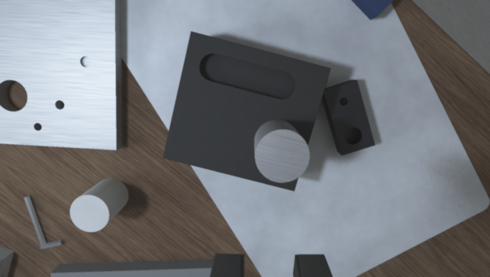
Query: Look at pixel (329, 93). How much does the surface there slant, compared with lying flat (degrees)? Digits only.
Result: 0
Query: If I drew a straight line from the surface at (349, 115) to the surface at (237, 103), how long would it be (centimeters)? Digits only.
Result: 11.5
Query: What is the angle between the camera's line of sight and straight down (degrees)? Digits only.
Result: 10
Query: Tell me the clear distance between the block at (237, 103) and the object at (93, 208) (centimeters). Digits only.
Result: 7.1
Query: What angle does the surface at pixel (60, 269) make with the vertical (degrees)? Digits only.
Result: 1
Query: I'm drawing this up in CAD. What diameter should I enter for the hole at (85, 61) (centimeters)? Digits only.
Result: 1.1
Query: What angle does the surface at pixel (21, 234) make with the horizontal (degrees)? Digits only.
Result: 0
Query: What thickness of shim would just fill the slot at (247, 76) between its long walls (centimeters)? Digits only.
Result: 2.4
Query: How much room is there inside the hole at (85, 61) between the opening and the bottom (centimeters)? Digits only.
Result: 0.4
